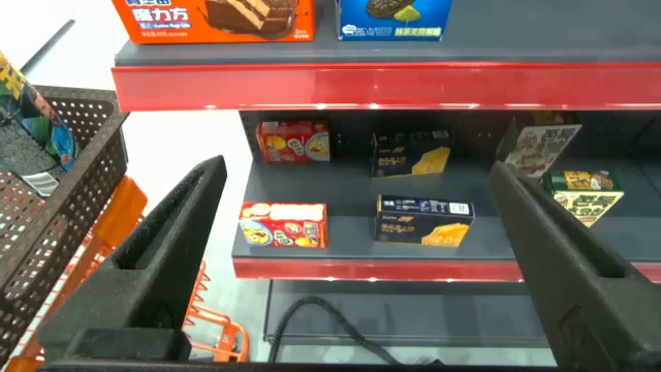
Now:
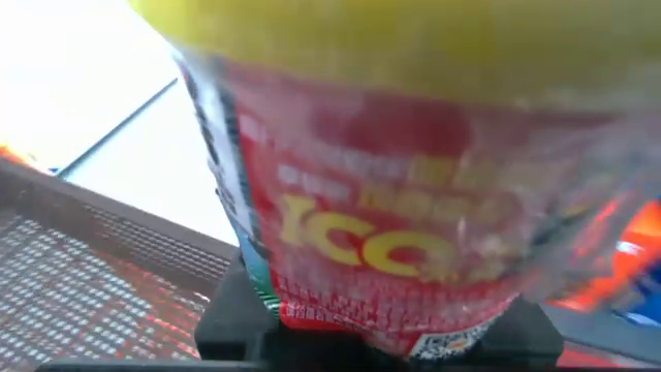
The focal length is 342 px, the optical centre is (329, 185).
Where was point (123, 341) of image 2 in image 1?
out of view
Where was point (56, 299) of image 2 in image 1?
out of view
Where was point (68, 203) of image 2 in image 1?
out of view
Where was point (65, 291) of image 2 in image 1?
out of view
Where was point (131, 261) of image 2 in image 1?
out of view
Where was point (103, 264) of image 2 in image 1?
out of view
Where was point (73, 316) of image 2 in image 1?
out of view
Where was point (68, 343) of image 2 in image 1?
out of view
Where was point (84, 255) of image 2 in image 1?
out of view
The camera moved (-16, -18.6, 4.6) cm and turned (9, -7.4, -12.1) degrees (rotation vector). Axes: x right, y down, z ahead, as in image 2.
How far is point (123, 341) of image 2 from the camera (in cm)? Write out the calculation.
Match in image 1: out of view, so can't triangulate
Depth by eye ≈ 39.3 cm
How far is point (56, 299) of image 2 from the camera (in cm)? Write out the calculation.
Match in image 1: out of view, so can't triangulate
Depth by eye ≈ 42.6 cm
